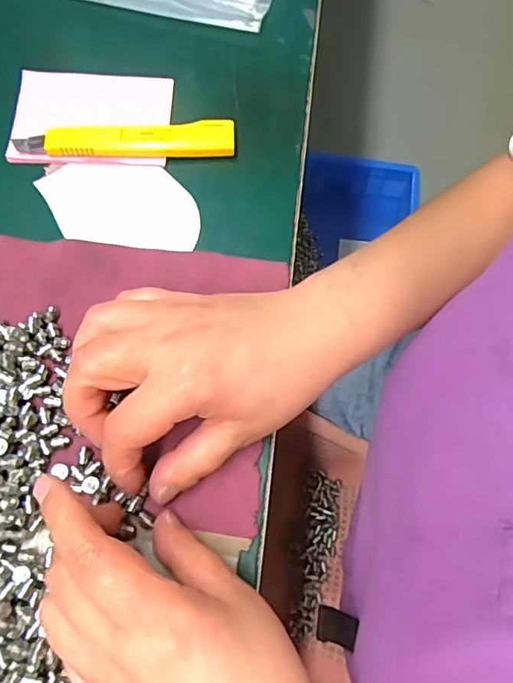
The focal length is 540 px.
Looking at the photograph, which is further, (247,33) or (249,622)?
(247,33)

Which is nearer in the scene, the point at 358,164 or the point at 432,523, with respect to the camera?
the point at 432,523

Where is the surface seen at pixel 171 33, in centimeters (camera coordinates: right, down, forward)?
(-5.8, -21.0, 36.6)

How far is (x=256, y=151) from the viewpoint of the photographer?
339 mm

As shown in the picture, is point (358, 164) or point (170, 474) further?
point (358, 164)

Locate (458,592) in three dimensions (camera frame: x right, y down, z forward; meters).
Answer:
(0.075, 0.093, 0.200)

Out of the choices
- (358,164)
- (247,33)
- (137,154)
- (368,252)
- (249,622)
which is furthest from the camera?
(358,164)

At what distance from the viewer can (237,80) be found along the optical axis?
0.355 meters

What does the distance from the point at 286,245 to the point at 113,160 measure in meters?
0.120

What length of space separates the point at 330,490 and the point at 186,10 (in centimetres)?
41.1

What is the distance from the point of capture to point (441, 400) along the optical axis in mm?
240

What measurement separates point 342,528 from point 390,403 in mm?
255

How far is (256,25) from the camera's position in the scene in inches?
14.45

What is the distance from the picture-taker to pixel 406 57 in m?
1.714

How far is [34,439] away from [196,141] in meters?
0.196

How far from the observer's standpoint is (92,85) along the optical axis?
13.99 inches

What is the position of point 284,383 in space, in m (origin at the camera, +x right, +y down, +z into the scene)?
(0.012, 0.019, 0.241)

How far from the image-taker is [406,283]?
27.1cm

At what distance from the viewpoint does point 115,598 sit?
0.643 feet

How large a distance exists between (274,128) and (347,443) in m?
0.264

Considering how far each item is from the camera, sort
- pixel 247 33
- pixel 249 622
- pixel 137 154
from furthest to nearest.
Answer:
pixel 247 33 > pixel 137 154 > pixel 249 622

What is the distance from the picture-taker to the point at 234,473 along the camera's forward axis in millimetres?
274

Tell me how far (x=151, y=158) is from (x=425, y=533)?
0.258m
